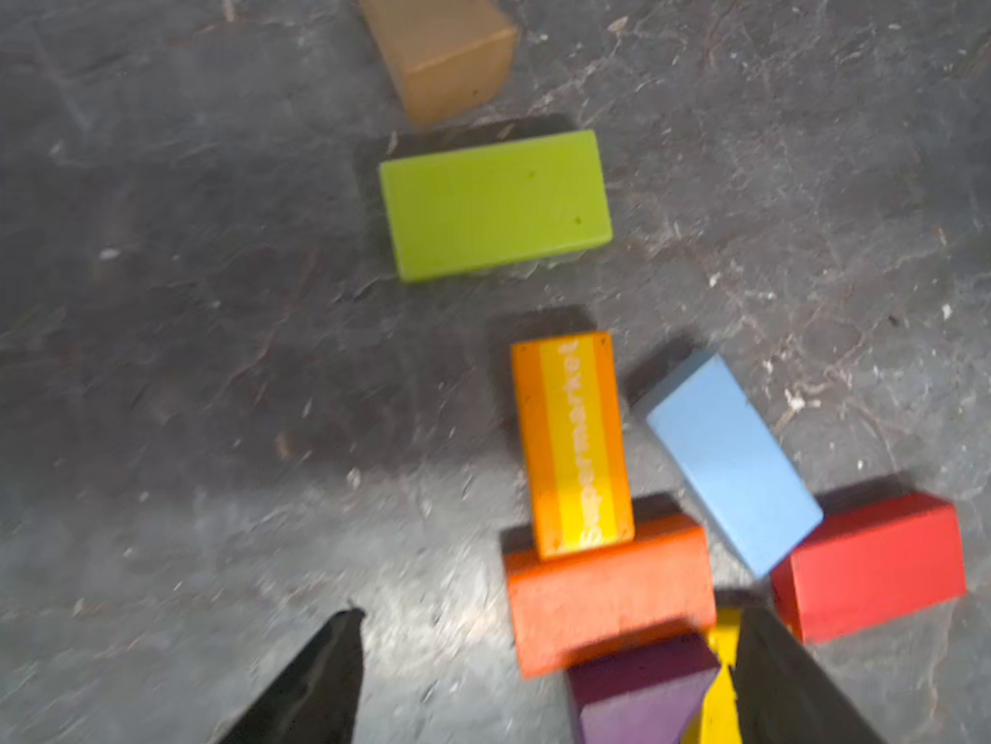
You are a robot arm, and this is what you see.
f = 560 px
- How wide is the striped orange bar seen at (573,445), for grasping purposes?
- approx. 0.028 metres
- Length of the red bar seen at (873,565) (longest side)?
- approx. 0.064 metres
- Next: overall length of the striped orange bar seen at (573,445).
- approx. 0.058 metres
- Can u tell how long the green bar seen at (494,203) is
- approx. 0.059 metres
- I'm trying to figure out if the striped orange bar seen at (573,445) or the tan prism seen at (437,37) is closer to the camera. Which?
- the tan prism
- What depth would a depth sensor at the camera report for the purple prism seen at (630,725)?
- approx. 0.150 metres
